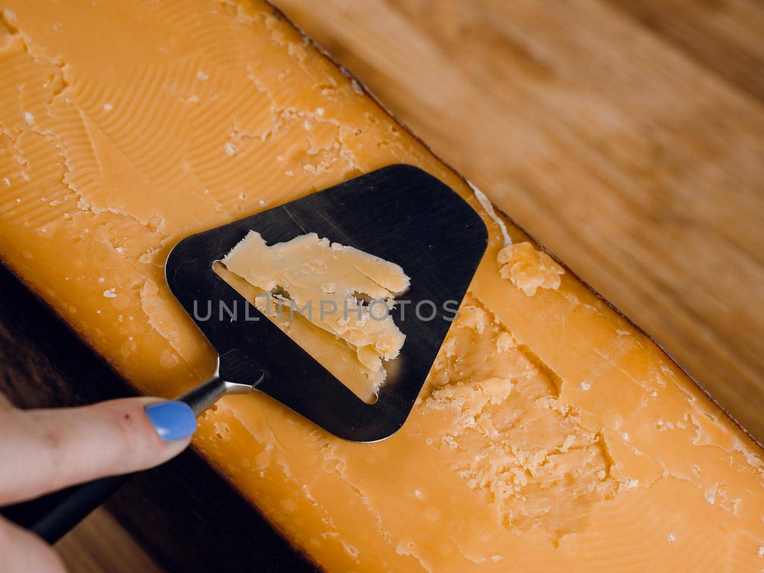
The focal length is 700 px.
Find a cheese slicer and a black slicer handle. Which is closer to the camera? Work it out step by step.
Cheese slicer: at (273, 356), depth ≈ 21.6 cm
Black slicer handle: at (93, 492), depth ≈ 18.5 cm
Comparison: 18.5 < 21.6
Closer to the camera: black slicer handle
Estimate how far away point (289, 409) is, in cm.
22.1
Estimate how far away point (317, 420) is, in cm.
21.4
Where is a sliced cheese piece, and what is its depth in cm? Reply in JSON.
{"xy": [327, 295], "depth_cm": 22.6}
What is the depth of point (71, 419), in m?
0.162
